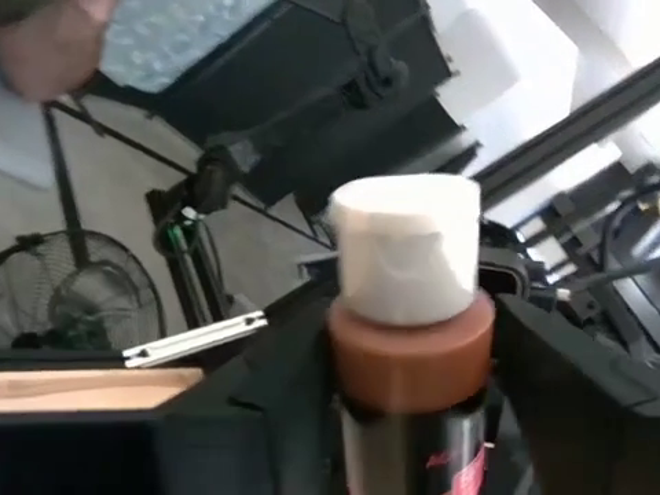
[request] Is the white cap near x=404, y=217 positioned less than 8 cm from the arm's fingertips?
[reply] yes
